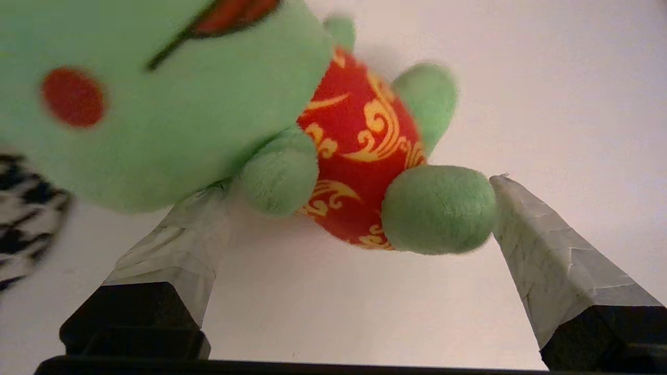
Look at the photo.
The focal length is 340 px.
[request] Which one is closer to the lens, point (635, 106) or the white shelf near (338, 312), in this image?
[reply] white shelf near (338, 312)
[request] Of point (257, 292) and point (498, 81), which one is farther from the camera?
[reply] point (498, 81)
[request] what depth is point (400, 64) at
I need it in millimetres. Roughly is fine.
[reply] 240
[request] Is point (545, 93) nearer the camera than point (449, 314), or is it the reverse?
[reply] point (449, 314)
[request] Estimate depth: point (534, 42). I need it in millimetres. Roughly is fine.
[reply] 272
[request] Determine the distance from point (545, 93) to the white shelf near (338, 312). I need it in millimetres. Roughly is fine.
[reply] 227
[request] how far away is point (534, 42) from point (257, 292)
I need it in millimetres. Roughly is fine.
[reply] 284
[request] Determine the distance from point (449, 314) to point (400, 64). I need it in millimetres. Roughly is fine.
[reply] 168
